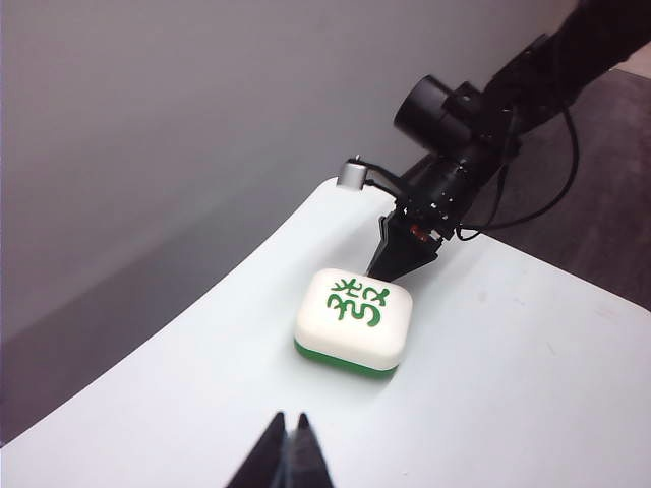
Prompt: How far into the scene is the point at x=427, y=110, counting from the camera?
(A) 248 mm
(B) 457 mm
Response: (B)

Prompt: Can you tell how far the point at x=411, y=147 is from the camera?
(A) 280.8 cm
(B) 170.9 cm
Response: (B)

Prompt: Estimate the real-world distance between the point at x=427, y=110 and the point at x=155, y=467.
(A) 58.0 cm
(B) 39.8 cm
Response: (B)

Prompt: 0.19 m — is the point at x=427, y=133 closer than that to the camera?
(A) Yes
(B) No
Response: (B)

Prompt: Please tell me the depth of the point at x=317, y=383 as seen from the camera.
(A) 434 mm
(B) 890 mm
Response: (A)

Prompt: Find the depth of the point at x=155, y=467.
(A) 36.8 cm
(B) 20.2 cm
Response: (A)

